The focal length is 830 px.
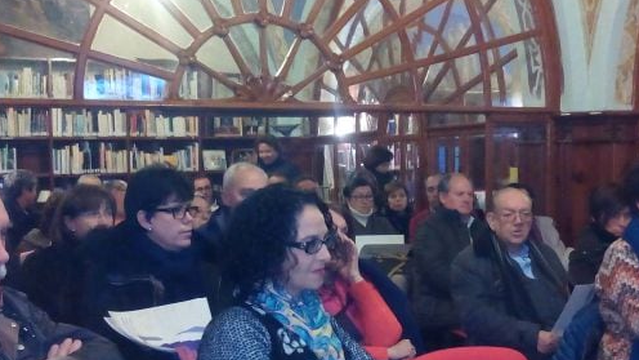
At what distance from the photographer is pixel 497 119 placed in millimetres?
6175

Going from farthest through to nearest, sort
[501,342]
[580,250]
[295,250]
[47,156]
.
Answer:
1. [47,156]
2. [580,250]
3. [501,342]
4. [295,250]

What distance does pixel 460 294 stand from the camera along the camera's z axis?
141 inches

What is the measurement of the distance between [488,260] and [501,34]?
321 centimetres

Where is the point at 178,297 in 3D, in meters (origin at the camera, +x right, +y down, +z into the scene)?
(-0.47, 0.39, 2.76)

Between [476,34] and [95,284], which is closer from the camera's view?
[95,284]

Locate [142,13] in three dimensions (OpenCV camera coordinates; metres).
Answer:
(-1.47, -1.38, 7.00)

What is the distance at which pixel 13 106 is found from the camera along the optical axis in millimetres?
4935

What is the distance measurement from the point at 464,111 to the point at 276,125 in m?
3.94

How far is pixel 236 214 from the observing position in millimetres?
2084

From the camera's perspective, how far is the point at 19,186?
16.9 ft

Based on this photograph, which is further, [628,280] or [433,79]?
[433,79]

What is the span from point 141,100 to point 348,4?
6.42 ft

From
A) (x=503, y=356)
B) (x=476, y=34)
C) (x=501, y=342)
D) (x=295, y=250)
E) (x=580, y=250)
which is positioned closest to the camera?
(x=295, y=250)

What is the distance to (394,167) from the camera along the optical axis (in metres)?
7.75

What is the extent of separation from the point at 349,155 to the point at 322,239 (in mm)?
6304

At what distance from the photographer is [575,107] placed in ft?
20.1

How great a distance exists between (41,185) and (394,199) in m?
4.20

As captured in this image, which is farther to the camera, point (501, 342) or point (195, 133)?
point (195, 133)

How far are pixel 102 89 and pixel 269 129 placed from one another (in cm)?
412

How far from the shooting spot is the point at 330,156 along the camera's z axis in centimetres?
873

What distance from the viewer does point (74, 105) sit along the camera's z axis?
498cm

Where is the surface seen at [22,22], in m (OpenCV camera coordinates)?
(-2.83, -1.50, 8.07)
